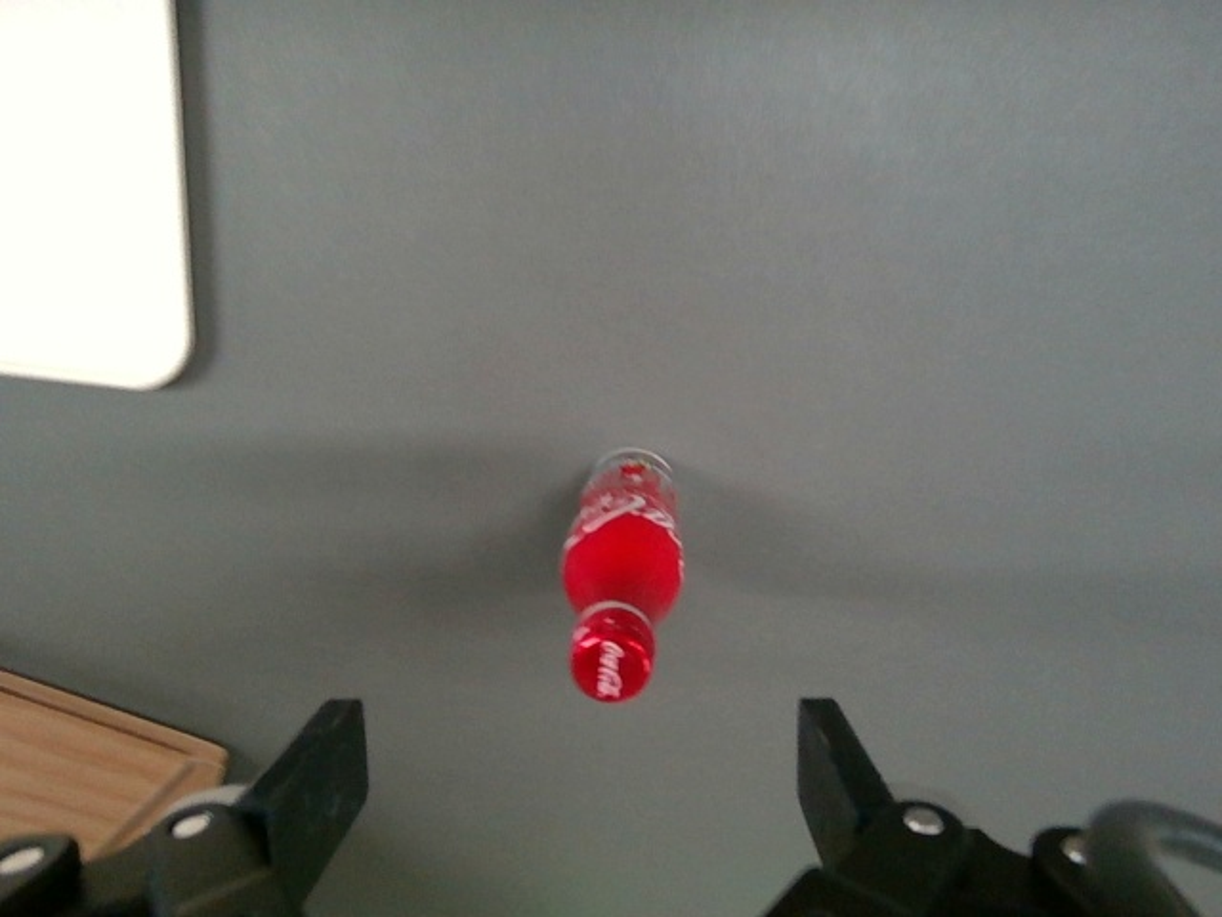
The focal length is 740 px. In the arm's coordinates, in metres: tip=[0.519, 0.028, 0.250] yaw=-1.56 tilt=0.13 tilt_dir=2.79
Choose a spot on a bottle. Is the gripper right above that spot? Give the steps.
Bottle: at (621, 558)
Spot straight below the gripper: (625, 440)
Gap right in the image ≈ 0.004 m
Gap up in the image ≈ -0.015 m
Image right, in the arm's axes = (cos(yaw), sin(yaw)) = (cos(-1.56), sin(-1.56)) = (0.011, -1.000)
Image up, in the arm's axes = (-sin(yaw), cos(yaw)) = (1.000, 0.011)
Move = gap right × image right + gap up × image up = 0.004 × (0.011, -1.000) + (-0.015) × (1.000, 0.011) = (-0.015, -0.004) m
Target = tip + move = (0.519, 0.028) + (-0.015, -0.004) = (0.504, 0.024) m
Distance to move = √((-0.015)² + (-0.004)²) = 0.016 m
Lined up (within 0.02 m)? 0.016 < 0.02, so yes
